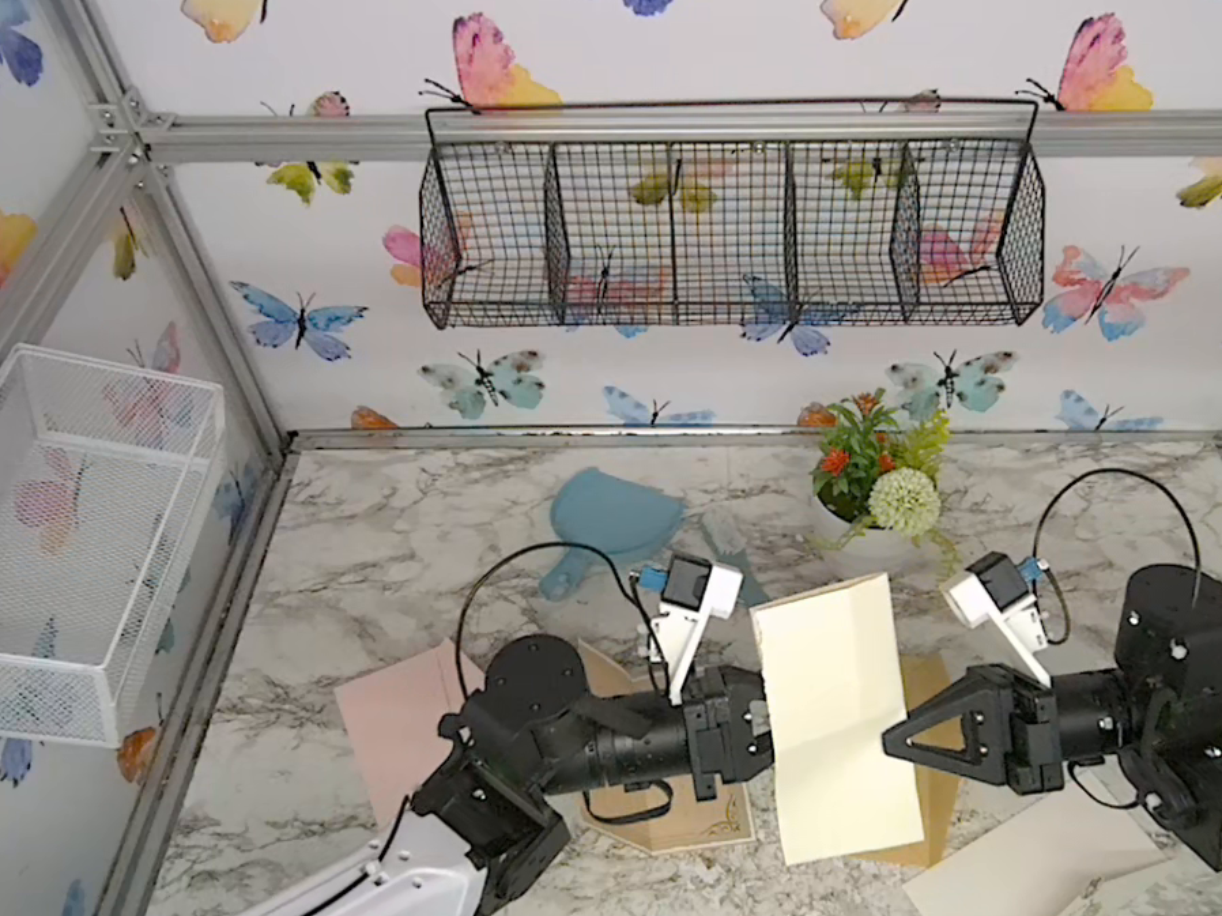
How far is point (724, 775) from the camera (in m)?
0.649
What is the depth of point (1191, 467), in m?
1.218
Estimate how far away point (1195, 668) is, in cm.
60.9
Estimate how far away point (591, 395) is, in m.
1.242
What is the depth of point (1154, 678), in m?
0.638
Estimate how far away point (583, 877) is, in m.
0.903
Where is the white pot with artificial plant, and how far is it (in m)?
(877, 482), 0.980 m
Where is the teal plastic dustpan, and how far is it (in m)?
(599, 513), 1.166 m
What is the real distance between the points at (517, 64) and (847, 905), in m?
0.806
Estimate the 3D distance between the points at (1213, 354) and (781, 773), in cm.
82.9
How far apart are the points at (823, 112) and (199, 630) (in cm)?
84.9
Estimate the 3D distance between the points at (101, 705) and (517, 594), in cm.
48.4
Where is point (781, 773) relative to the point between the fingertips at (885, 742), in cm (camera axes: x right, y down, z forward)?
-7.0, 1.7, -1.9
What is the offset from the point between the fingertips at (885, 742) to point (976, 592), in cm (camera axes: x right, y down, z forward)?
5.5, -10.0, -2.0
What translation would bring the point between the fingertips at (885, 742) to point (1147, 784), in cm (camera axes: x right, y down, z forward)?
15.0, 1.4, -5.7
